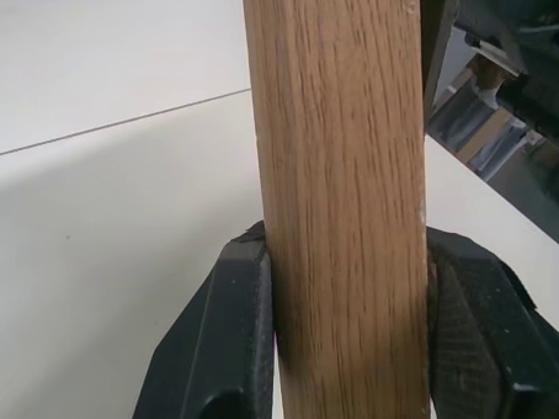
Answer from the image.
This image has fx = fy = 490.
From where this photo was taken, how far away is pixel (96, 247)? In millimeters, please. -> ~265 millimeters
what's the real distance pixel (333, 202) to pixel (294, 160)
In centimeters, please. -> ~0.9 centimeters
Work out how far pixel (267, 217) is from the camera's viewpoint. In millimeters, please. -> ~88 millimeters
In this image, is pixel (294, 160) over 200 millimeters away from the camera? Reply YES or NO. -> NO
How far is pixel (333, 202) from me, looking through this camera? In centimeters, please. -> ~8.0 centimeters
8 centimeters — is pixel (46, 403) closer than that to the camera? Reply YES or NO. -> NO
